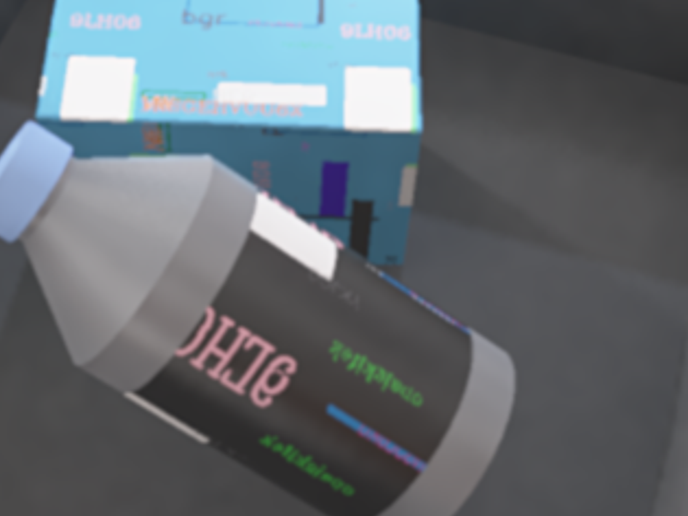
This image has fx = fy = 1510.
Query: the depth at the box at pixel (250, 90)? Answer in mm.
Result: Approximately 486mm
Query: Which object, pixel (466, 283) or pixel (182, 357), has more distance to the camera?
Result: Pixel (466, 283)
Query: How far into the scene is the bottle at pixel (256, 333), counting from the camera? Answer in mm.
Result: Approximately 389mm
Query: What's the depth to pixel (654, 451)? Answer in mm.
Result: Approximately 506mm
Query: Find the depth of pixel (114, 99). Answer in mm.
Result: Approximately 481mm
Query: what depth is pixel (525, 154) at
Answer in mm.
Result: Approximately 575mm
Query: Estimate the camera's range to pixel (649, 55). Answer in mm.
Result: Approximately 592mm
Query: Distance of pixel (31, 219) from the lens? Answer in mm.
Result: Approximately 392mm
